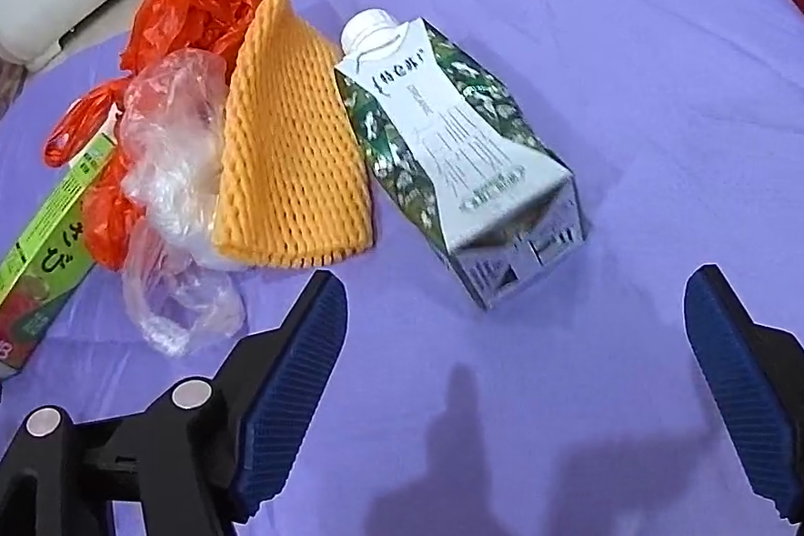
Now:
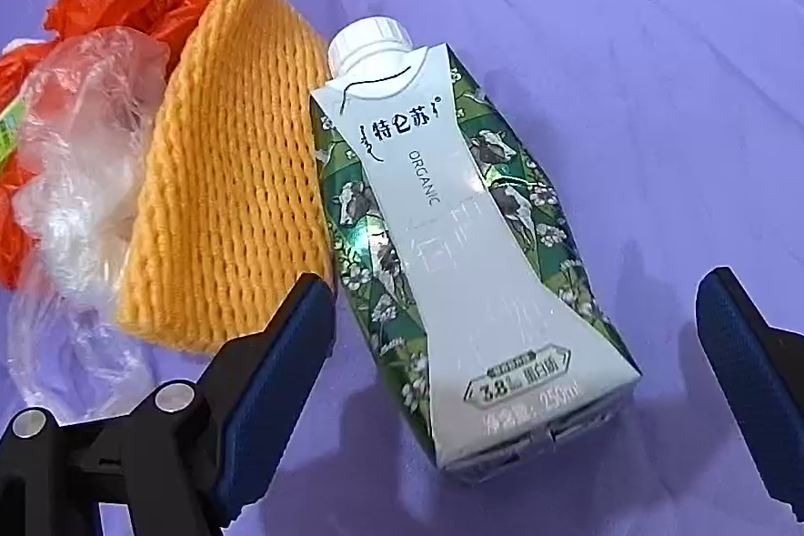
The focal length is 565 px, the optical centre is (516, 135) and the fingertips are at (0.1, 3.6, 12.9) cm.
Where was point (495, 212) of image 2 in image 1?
[469, 109]
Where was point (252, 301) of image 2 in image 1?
[313, 221]
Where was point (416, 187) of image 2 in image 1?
[416, 107]
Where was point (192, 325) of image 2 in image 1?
[271, 241]
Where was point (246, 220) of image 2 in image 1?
[300, 169]
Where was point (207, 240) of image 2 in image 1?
[274, 185]
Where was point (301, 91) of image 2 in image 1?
[325, 78]
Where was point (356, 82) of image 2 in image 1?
[364, 52]
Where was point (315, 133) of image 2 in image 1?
[341, 91]
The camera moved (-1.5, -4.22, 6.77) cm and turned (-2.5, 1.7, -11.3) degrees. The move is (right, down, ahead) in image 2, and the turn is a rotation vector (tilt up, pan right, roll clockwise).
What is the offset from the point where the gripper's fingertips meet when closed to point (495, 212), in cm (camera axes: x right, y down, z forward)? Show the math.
Match in image 1: (469, 109)
Lens distortion: small
Without the rotation = (469, 109) rotated by (2.5, -1.7, 11.3) degrees = (460, 74)
Disparity in y = 74 - 212 = -138 px
Pixels from centre = 74 - 135 = -61 px
Depth = (focal length * move down - pixels from centre * move ahead) / disparity = (565 * (-4.22) - (-61) * 6.77) / (-138) = (-2384.3 - (-412.97)) / (-138) = -1971.33 / (-138) = 14.3 cm
Right of the camera = (x - centre x) * depth / focal length = (495 - 516) * 14.3 / 565 = -0.5 cm
Down from the camera = (y - centre y) * depth / focal length = (212 - 135) * 14.3 / 565 = 1.9 cm
From the fingertips = (right, down, depth) - fingertips = (-0.5, 1.9, 14.3) - (0.1, 3.6, 12.9) = (-0.6, -1.7, 1.4) cm
Would the fingertips close on that exact spot? no
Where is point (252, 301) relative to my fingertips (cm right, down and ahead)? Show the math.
Match in image 1: (313, 221)
Lens distortion: too large to triangulate
Estimated depth ~ 15.0 cm
Right of the camera ~ -7.9 cm
Down from the camera ~ 5.0 cm
From the fingertips = (right, down, depth) - fingertips = (-7.9, 5.0, 15.0) - (0.1, 3.6, 12.9) = (-8.0, 1.4, 2.1) cm
Would the fingertips close on that exact spot? no
